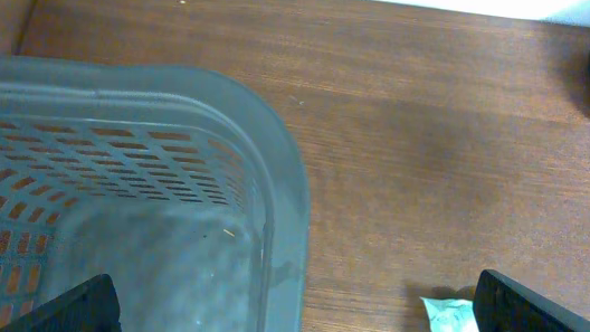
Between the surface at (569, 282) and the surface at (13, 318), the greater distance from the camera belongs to the surface at (569, 282).
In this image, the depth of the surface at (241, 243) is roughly 41.9 cm.
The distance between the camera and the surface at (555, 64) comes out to 49.1 cm.
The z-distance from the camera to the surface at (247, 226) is 41.8 cm.
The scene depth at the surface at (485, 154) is 46.0 cm.
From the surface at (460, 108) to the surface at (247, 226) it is 31.5 cm.
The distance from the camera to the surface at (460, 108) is 47.6 cm.
